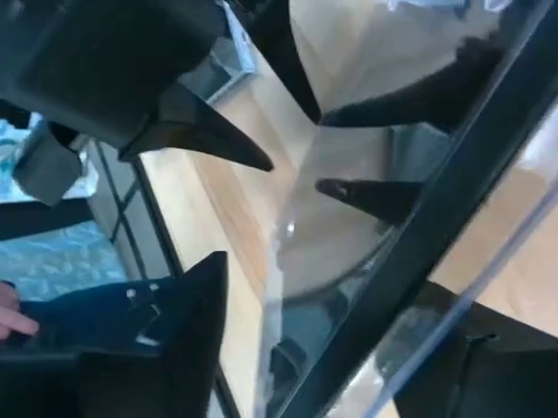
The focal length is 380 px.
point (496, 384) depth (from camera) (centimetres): 5.3
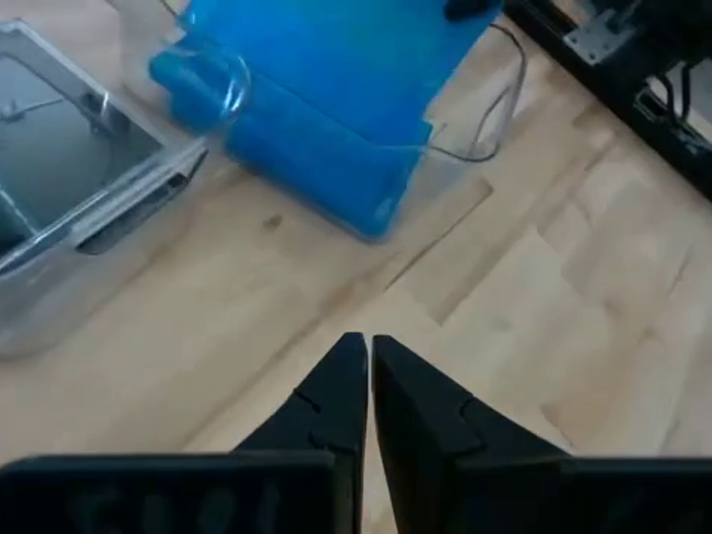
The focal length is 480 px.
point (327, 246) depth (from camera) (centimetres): 33.5
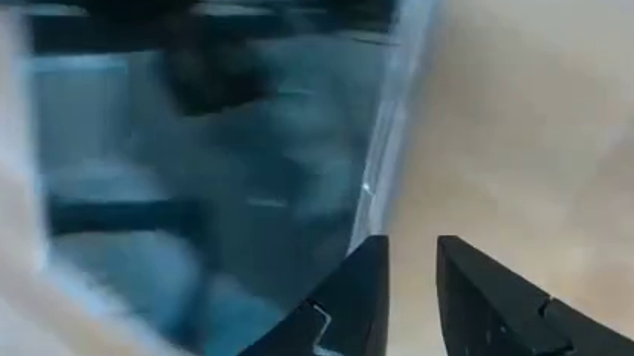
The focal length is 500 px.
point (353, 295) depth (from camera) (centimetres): 7.5
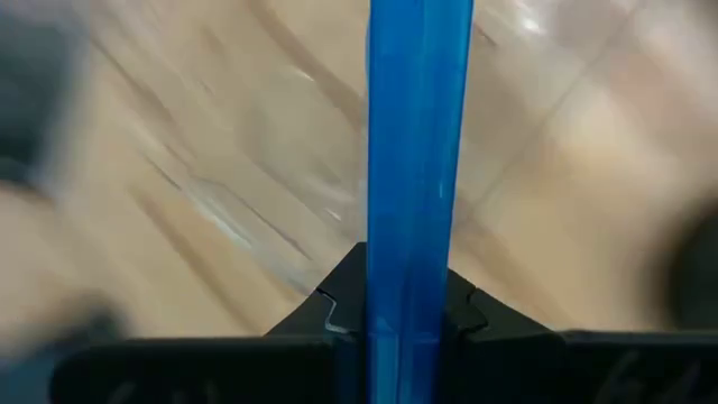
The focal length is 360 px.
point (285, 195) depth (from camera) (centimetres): 27.0
